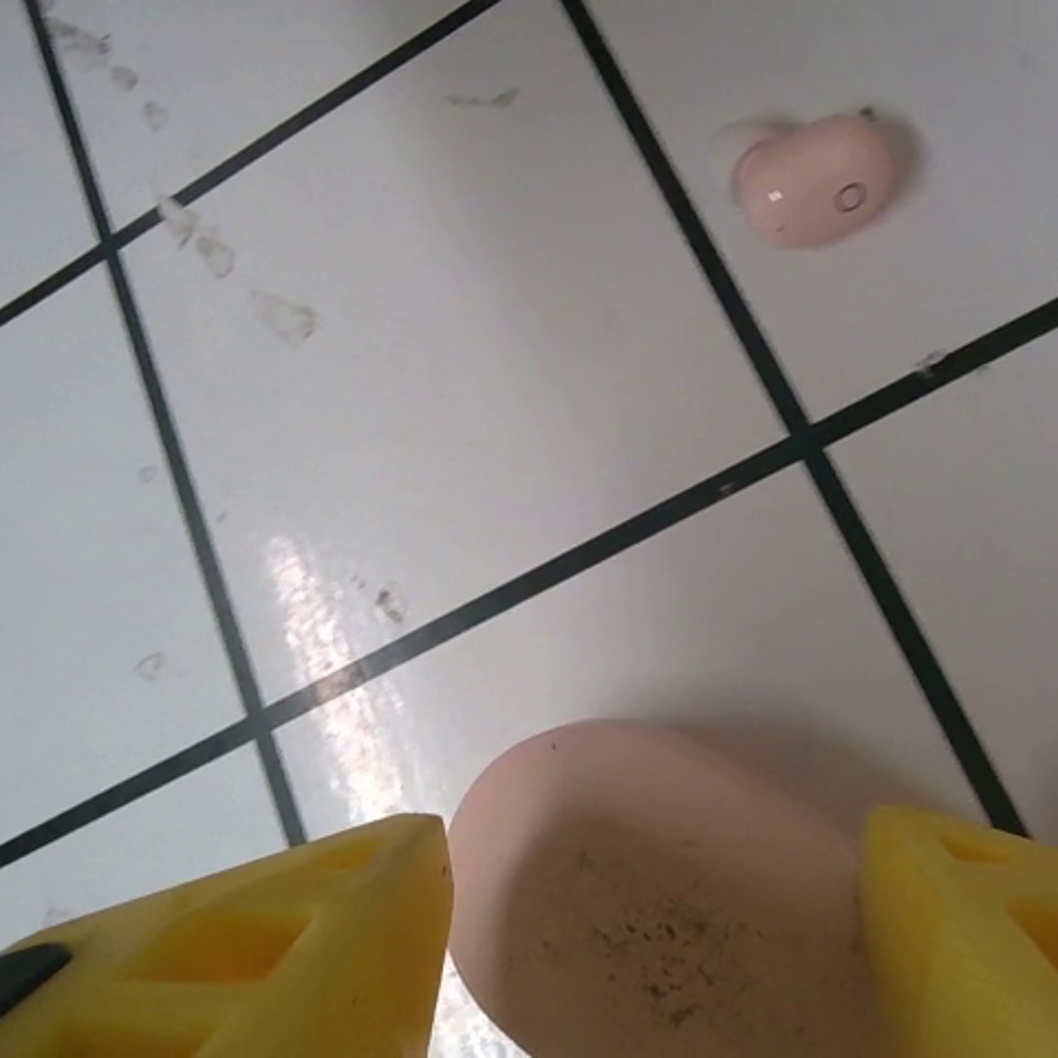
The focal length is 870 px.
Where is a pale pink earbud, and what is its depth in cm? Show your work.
Position in the image: (810, 181)
Edge pixels: (733, 189), (895, 173)
Apparent span = sqrt((895 - 733)**2 + (189 - 173)**2) = 163 px
Real span ~ 2.3 cm
Depth = focal length * real span / apparent span = 870 * 2.3 / 163 = 12.3 cm
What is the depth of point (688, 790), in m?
0.10
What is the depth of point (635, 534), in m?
0.13
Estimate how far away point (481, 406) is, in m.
0.14
